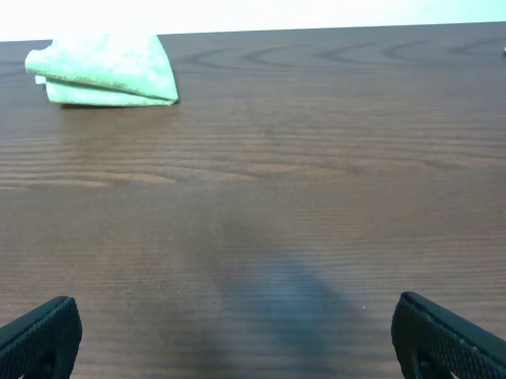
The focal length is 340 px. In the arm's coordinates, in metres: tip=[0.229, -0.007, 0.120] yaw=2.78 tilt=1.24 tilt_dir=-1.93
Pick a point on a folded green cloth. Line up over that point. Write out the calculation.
Folded green cloth: pixel (106, 70)
Spot straight below the gripper: below the picture
Offset right in the picture ~ -0.138 m
Offset up in the picture ~ 0.317 m
Picture right, in the arm's axes = (cos(yaw), sin(yaw)) = (cos(2.78), sin(2.78)) = (-0.935, 0.354)
Picture up, in the arm's axes = (-sin(yaw), cos(yaw)) = (-0.354, -0.935)
Move = offset right * picture right + offset up * picture up = -0.138 * (-0.935, 0.354) + 0.317 * (-0.354, -0.935) = (0.017, -0.345) m
New position = tip + move = (0.229, -0.007) + (0.017, -0.345) = (0.246, -0.352) m
Distance to move = sqrt(0.017**2 + (-0.345)**2) = 0.345 m
Already lined up (within 0.02 m)? 0.345 >= 0.02, so no
